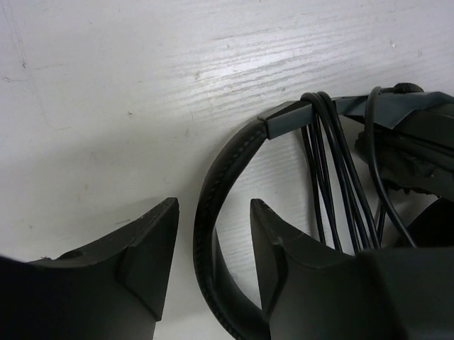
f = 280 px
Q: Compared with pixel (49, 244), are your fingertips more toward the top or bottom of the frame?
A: top
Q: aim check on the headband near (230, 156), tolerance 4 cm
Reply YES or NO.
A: YES
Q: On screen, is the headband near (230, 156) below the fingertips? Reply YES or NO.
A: NO
